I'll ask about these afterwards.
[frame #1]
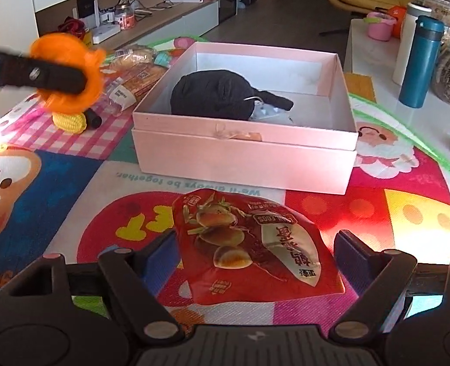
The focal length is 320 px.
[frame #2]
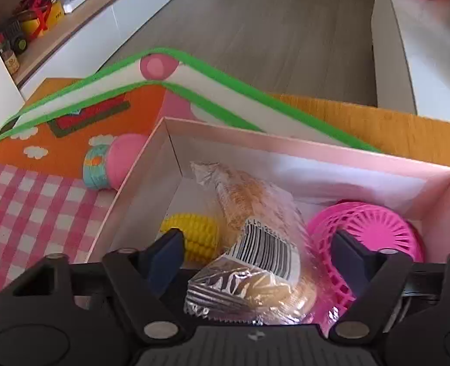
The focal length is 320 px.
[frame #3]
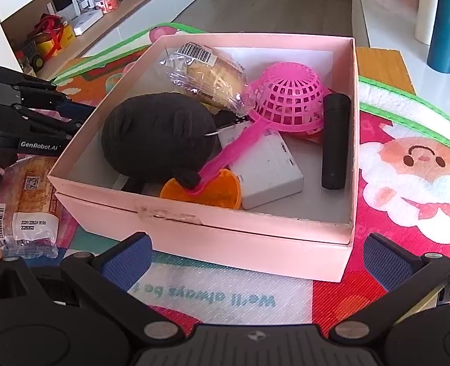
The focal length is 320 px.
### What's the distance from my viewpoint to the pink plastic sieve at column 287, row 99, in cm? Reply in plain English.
Roughly 24.7 centimeters from the viewpoint.

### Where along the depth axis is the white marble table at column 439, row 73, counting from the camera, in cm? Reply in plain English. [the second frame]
About 49.2 centimeters.

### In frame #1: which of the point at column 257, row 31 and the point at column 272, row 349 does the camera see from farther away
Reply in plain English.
It's the point at column 257, row 31.

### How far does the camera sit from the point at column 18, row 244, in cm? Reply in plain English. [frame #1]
I'd estimate 24.8 centimeters.

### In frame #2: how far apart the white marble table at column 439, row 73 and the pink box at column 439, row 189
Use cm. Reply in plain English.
roughly 47.0 centimeters

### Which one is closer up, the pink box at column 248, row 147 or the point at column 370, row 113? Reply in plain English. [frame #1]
The pink box at column 248, row 147, I think.

